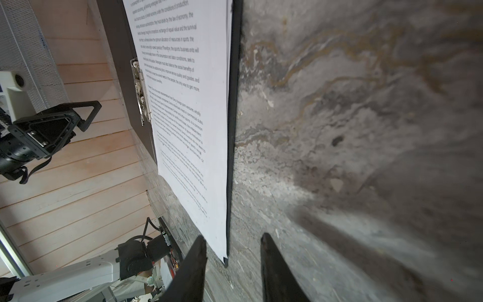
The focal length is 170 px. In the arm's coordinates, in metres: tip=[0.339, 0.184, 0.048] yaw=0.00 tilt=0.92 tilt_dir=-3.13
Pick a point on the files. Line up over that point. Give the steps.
Files: pixel (182, 118)
Going straight down, the gripper lands at: (269, 211)
Error right in the picture ~ -0.118 m
Error up in the picture ~ 0.032 m
Picture right, in the arm's axes = (cos(yaw), sin(yaw)) = (cos(0.00), sin(0.00)) = (1.000, 0.000)
Picture up, in the arm's axes = (-sin(yaw), cos(yaw)) = (0.000, 1.000)
Move = error right * picture right + error up * picture up = -0.118 * (1.000, 0.000) + 0.032 * (0.000, 1.000) = (-0.118, 0.032) m
New position = tip + move = (0.339, 0.184) + (-0.118, 0.032) = (0.221, 0.216) m
Distance to move = sqrt((-0.118)**2 + 0.032**2) = 0.122 m
Already lined up (within 0.02 m)? 0.122 >= 0.02, so no
